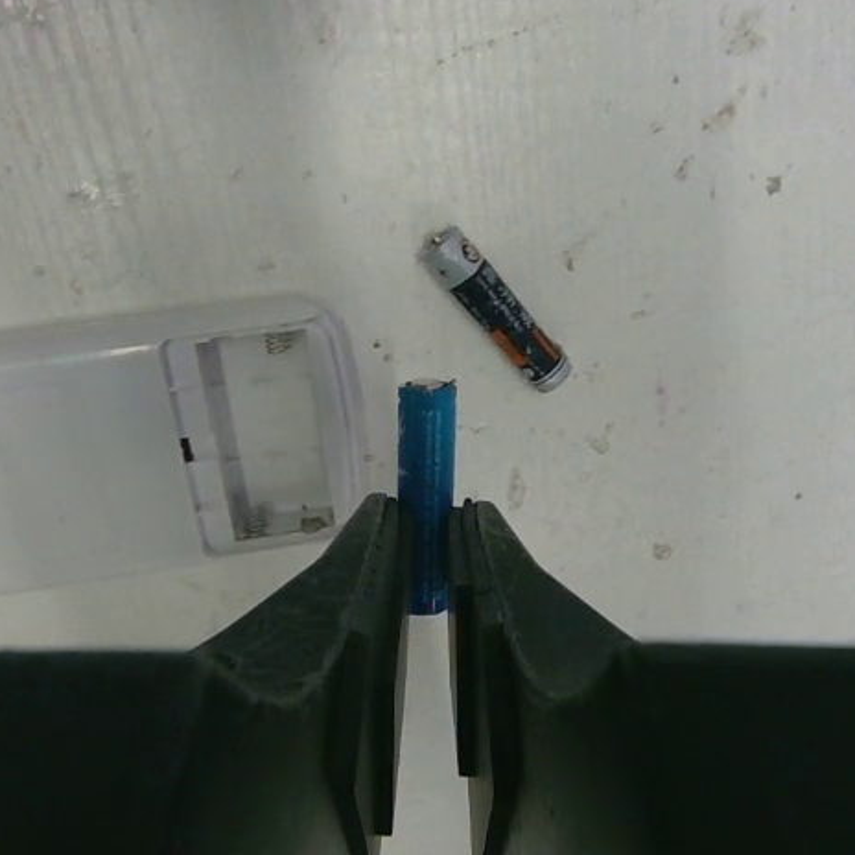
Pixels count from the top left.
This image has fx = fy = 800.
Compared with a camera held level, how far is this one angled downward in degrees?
68°.

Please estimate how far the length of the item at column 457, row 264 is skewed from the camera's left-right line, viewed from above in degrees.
49°.

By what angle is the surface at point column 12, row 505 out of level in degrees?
2°.

